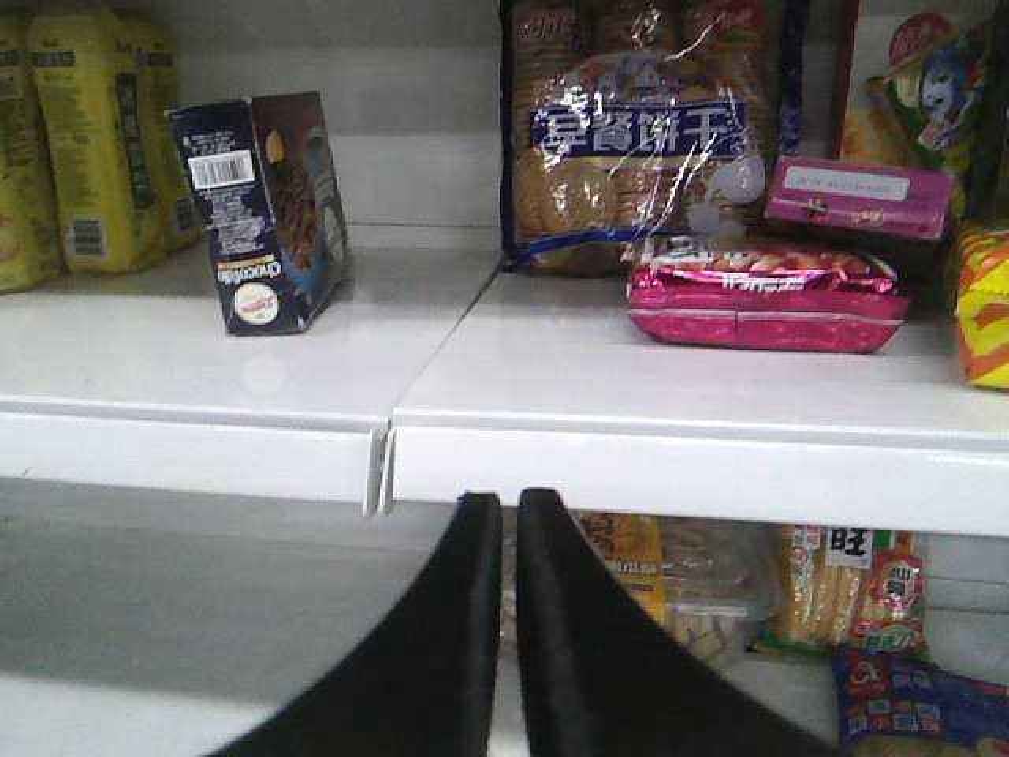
- Pulling the cookie box near [254, 153] toward the side edge of the photo it's farthest from: left or right?
= right
- To tow the tall snack bag near [85, 70] further from the centre of the photo, which side of it should the rope be tied to, right or left?
= left
